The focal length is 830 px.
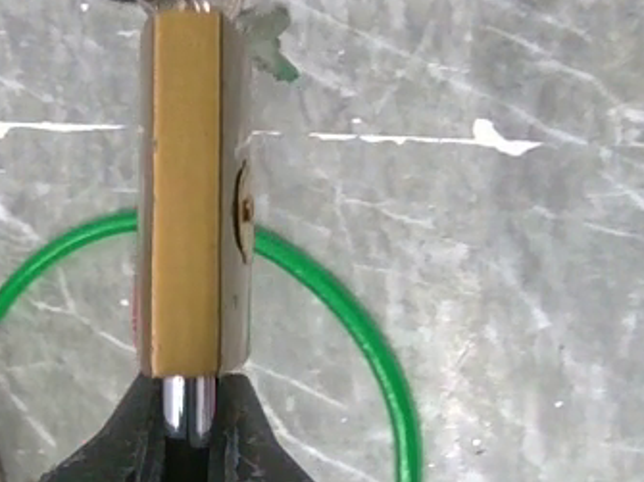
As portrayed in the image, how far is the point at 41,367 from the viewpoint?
0.491m

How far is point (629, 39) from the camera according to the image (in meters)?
0.405

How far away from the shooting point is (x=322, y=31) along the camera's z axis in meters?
0.444

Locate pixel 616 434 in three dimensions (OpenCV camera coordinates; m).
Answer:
(0.139, 0.093, 0.407)

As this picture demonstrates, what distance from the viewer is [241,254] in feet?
0.363

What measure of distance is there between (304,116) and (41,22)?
17.6cm

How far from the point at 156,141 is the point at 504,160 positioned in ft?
1.113

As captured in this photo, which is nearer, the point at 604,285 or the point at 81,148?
the point at 604,285

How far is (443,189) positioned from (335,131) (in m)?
0.064

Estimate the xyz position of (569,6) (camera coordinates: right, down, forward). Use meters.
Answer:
(0.115, -0.110, 0.411)

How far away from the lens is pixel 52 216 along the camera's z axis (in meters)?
0.488

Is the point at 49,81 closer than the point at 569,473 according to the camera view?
No

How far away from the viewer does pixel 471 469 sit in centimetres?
42.4

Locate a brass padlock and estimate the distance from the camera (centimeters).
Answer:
(193,191), 9.9 centimeters

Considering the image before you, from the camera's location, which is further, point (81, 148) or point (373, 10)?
point (81, 148)

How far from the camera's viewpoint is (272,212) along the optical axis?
452mm

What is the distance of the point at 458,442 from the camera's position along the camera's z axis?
0.426 meters

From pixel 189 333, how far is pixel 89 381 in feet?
1.345
